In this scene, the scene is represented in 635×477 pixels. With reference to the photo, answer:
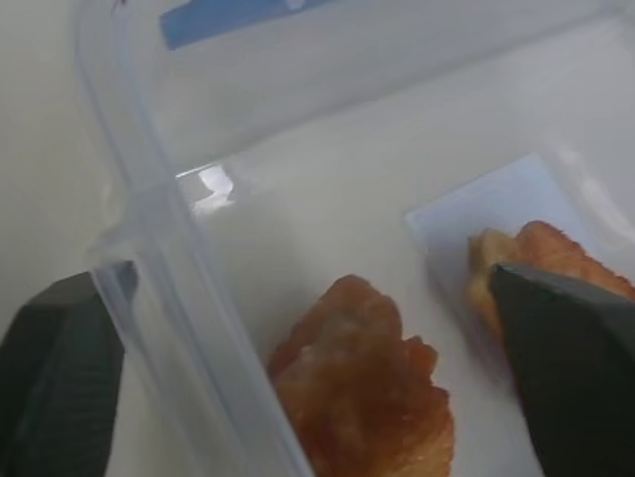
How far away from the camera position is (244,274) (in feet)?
0.475

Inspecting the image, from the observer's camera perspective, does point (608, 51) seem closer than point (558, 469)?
No

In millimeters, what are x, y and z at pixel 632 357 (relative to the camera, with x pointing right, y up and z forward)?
(34, -13, 69)

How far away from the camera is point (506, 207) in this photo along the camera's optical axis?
0.174 m

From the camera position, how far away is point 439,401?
0.117m

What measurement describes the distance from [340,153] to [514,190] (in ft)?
0.170

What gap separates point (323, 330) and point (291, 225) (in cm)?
3.4

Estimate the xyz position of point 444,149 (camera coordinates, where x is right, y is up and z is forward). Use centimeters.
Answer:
(3.4, 2.4, 17.2)

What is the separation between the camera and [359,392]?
116mm

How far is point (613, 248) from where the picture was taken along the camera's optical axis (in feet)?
0.600

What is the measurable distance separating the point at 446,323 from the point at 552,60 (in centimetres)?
9.4

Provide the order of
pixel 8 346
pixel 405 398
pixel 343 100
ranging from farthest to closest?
pixel 343 100 → pixel 405 398 → pixel 8 346

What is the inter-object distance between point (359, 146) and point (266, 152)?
0.025 metres

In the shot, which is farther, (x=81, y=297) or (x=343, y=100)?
(x=343, y=100)

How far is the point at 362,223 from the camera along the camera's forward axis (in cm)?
15.8

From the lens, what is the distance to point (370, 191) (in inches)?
6.35

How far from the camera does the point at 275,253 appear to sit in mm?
149

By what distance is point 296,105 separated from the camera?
0.525 feet

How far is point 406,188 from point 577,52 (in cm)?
8.1

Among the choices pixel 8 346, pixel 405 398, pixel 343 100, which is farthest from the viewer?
pixel 343 100

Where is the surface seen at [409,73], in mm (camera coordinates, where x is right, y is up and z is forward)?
(26, 46, 175)

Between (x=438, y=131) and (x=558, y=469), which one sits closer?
(x=558, y=469)

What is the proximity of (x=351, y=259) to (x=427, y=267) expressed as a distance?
2.1 cm
